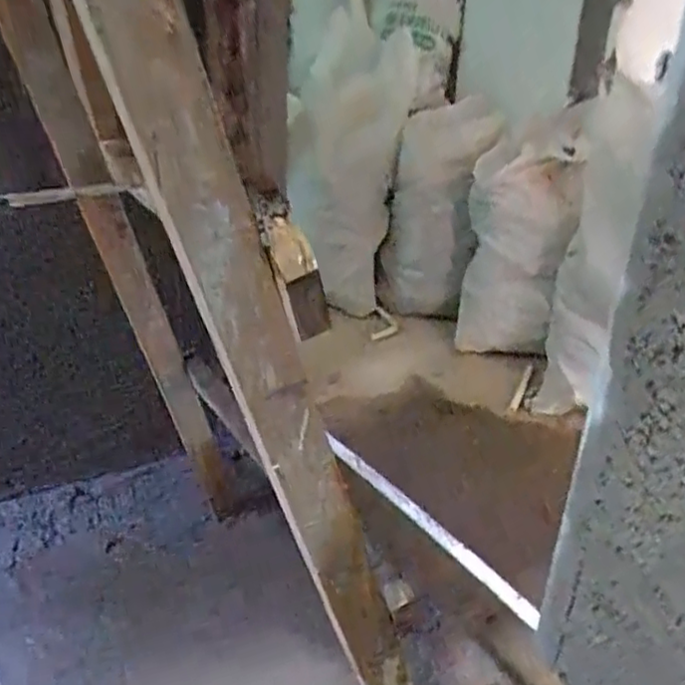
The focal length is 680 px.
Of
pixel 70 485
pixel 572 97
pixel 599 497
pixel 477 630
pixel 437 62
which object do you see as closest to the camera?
pixel 599 497

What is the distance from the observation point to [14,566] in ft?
3.670

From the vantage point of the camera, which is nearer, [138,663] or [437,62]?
[138,663]

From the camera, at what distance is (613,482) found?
0.514 metres

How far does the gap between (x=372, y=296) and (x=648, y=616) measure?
1497mm

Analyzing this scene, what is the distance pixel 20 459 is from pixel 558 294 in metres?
1.111

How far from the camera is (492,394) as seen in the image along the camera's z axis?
1.537 meters

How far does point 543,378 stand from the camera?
1.506 m

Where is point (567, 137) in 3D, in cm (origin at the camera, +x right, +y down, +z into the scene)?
(50.6, -46.1, 154.0)

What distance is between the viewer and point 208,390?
114.6cm

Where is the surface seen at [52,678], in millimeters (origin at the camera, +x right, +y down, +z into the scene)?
(-408, 472, 960)

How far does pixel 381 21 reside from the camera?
1.889m

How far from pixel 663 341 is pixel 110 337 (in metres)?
0.827

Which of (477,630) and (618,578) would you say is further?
(477,630)

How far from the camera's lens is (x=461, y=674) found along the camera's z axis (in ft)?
2.990

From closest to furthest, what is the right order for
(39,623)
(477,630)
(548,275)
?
(477,630) → (39,623) → (548,275)

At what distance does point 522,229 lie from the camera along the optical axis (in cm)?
150.7

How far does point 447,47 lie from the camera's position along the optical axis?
2.000m

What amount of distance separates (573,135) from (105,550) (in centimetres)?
128.5

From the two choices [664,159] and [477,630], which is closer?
[664,159]

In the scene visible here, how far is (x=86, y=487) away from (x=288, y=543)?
1.262 ft

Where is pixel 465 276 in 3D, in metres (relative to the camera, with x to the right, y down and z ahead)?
(0.297, -0.160, 1.651)

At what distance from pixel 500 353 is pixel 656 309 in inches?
43.92
